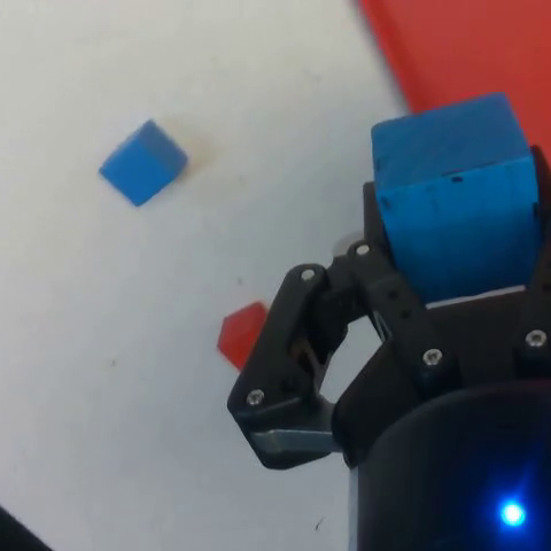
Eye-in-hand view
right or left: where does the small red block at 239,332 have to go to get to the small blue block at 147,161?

Left.

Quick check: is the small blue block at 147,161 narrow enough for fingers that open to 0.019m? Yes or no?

No.

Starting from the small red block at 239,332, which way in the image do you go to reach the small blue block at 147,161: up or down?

Up.

